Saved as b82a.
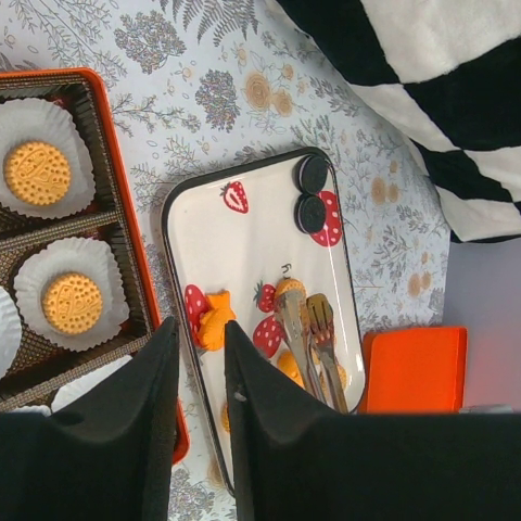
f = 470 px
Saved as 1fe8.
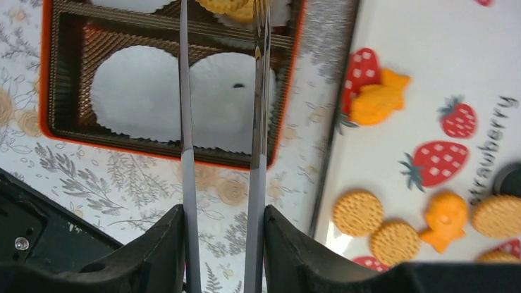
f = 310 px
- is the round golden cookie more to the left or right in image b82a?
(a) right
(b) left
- (b)
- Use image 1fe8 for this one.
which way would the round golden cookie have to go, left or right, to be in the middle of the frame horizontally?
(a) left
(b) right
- (a)
